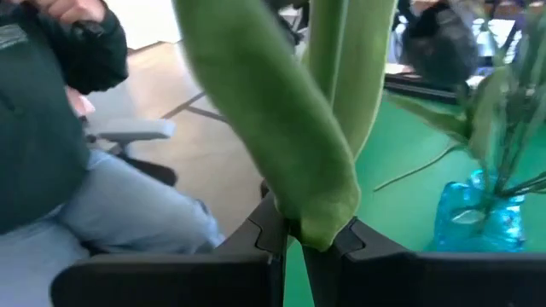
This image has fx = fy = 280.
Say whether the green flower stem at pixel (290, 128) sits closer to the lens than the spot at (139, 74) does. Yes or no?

yes

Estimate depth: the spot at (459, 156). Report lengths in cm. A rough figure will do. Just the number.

48

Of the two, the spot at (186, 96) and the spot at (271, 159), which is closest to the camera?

spot at (271, 159)

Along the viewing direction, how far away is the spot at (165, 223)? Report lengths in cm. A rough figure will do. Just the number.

66

